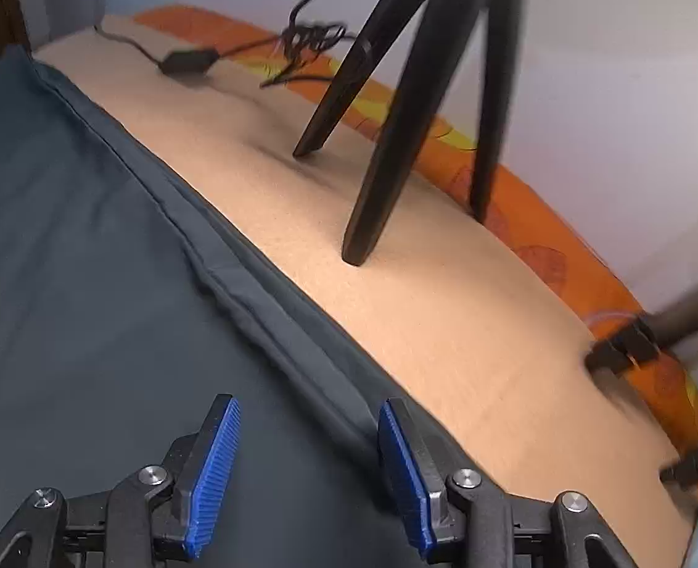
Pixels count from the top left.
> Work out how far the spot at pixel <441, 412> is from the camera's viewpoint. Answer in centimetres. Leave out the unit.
14.8
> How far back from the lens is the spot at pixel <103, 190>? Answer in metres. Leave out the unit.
0.174
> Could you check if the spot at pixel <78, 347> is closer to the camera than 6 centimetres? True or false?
False
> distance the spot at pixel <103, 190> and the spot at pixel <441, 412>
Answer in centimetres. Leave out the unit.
20.4
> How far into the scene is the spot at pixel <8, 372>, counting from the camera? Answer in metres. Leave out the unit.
0.112
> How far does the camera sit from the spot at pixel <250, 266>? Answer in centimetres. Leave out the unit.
15.6
